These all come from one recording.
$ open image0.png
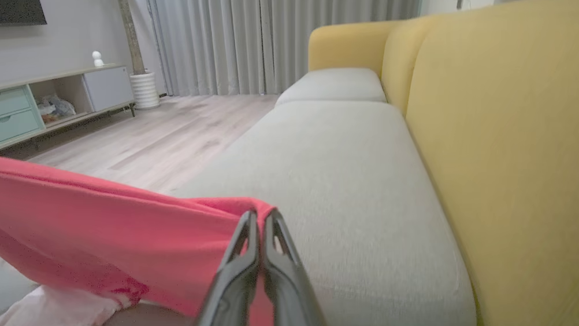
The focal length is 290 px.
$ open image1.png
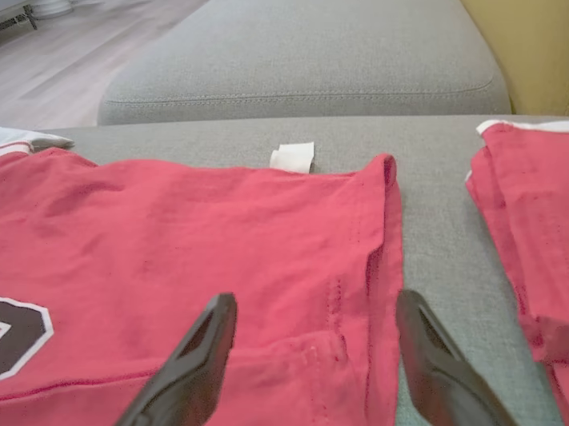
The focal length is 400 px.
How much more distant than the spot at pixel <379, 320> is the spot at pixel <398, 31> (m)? 0.40 m.
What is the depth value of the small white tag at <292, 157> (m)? 0.27 m.
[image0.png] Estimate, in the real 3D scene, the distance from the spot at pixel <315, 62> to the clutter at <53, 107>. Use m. 2.13 m.
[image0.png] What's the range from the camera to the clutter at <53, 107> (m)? 2.10 m.
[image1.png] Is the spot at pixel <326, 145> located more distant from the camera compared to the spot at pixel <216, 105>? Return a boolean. False
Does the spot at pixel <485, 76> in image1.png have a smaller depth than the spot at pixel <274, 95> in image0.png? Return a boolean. True
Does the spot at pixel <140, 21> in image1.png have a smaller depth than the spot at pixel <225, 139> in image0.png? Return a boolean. False
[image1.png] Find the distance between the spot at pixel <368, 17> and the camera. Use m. 0.61 m.
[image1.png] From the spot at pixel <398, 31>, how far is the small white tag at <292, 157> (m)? 0.39 m.
